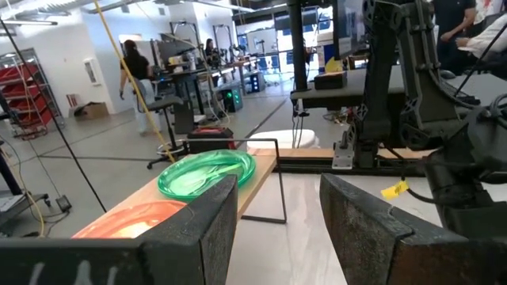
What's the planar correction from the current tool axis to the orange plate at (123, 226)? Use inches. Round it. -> 7 inches left and 6 inches down.
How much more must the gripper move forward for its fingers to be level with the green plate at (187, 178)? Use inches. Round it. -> ~11 inches.
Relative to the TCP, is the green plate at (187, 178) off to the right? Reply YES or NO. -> NO.
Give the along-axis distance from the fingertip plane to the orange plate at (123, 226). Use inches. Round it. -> ~7 inches.
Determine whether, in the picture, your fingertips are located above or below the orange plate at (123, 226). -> Above.
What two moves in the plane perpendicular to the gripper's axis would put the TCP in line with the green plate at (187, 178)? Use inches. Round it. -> 5 inches left and 5 inches down.
